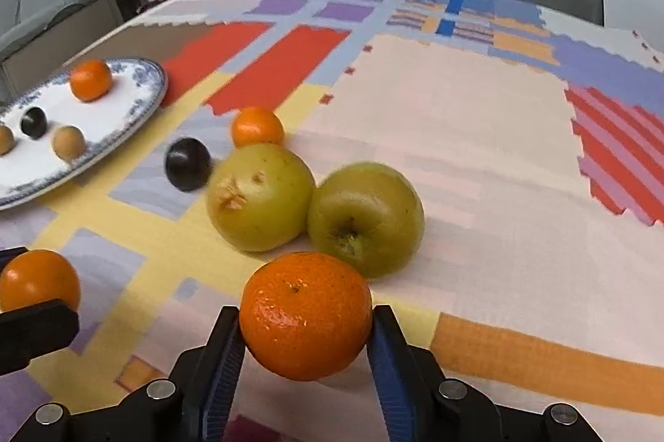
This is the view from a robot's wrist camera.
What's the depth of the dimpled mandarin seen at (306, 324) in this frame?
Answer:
Close to 9.8 centimetres.
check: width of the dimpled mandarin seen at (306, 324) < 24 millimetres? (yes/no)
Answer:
no
